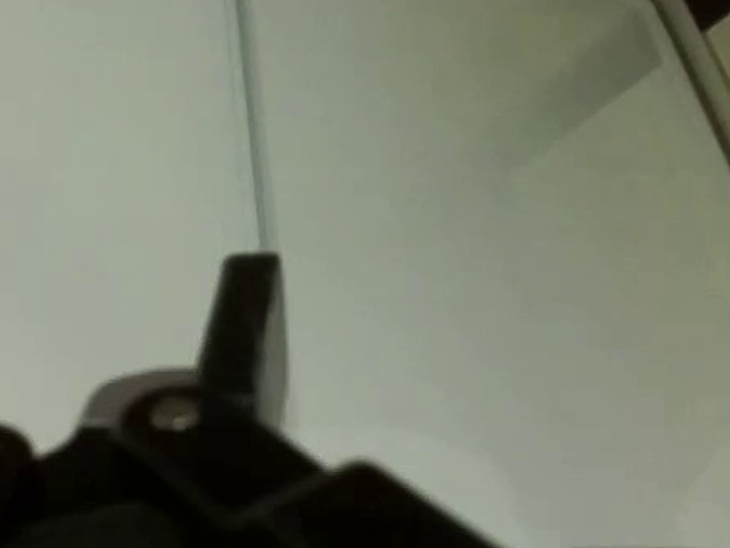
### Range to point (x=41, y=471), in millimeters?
115 millimeters.

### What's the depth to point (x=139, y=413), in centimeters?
11.7 centimeters.

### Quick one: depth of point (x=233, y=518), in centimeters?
9.9 centimeters.

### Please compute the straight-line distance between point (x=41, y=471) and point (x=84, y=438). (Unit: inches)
0.3 inches.

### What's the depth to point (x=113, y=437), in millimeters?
116 millimeters.

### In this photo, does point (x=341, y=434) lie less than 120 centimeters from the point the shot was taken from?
Yes.

